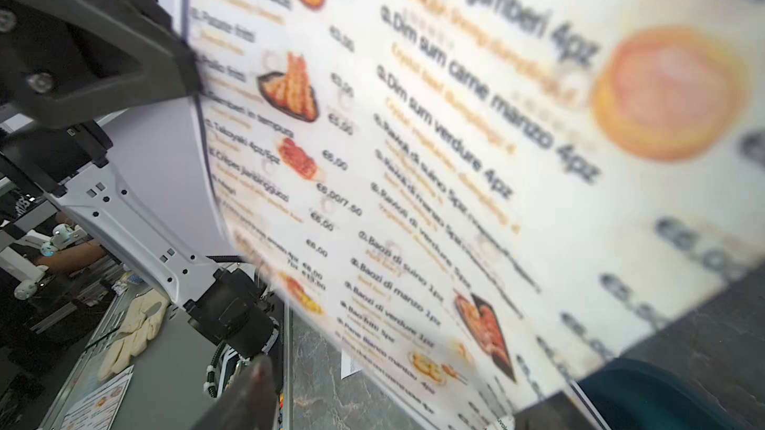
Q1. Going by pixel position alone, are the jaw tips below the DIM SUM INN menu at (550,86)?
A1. yes

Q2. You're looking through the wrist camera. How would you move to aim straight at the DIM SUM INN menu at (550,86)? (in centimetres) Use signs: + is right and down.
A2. (2.3, -7.6)

